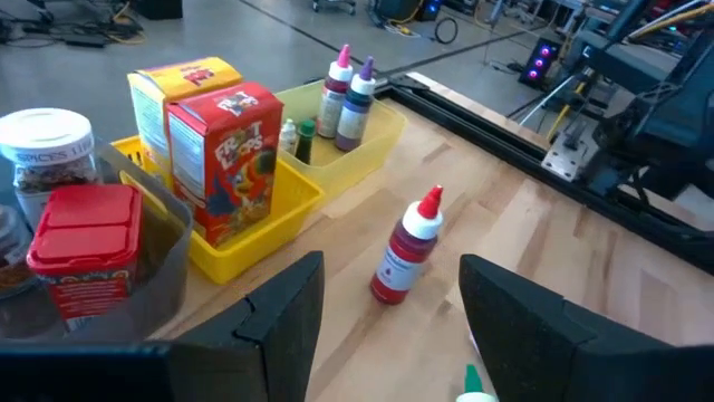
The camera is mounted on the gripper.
| camera range to the spot at (351,352) (millimeters) | 273 |
| proximity winner the spot at (547,334) vs the spot at (377,126) | spot at (547,334) |
| estimated 3D distance, the spot at (547,334) to the spot at (351,352) (millimeters) | 229 |
| Euclidean the spot at (277,32)–the spot at (452,217) (millimeters) | 3198 |
| the spot at (452,217) z-depth (millimeters) | 431 |
| the spot at (377,126) to the spot at (474,190) straight line (millimeters) | 156 |
